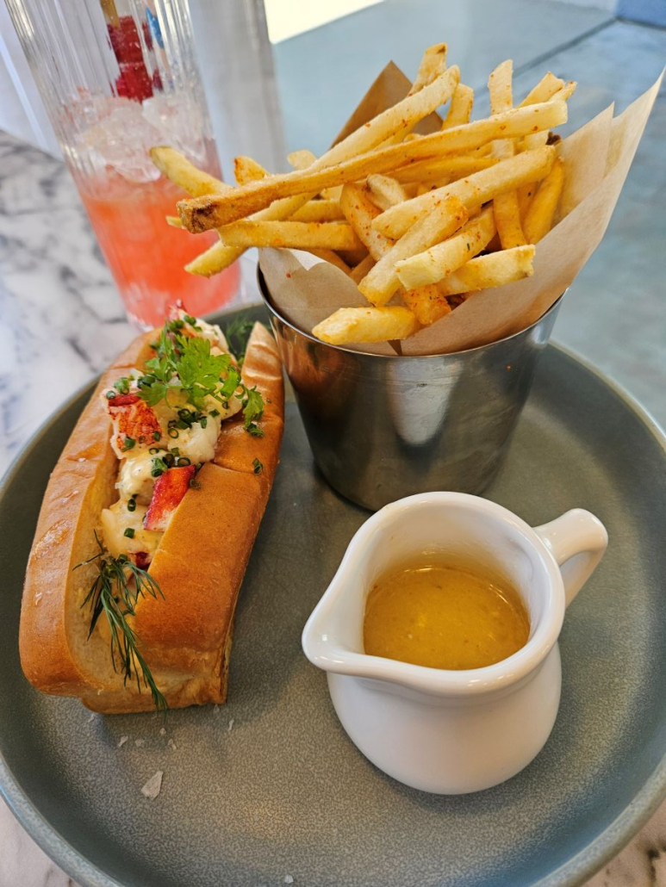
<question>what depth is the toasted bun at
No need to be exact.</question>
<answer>25cm</answer>
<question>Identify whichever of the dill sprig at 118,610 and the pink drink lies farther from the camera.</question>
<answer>the pink drink</answer>
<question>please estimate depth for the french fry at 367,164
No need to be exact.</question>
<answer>25cm</answer>
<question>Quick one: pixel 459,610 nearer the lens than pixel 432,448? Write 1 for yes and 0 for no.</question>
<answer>1</answer>
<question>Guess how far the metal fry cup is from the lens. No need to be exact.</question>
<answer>26cm</answer>
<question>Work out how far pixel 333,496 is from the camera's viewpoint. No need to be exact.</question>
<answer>31cm</answer>
